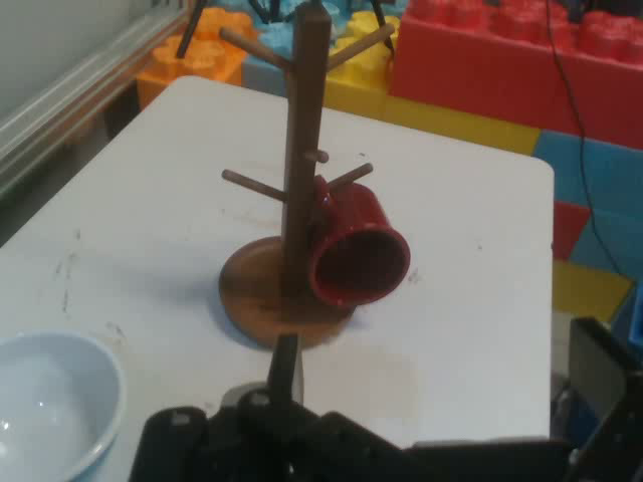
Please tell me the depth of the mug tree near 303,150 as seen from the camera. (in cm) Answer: 49.9cm
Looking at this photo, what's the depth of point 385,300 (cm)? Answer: 65.5cm
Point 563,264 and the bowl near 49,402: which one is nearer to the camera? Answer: the bowl near 49,402
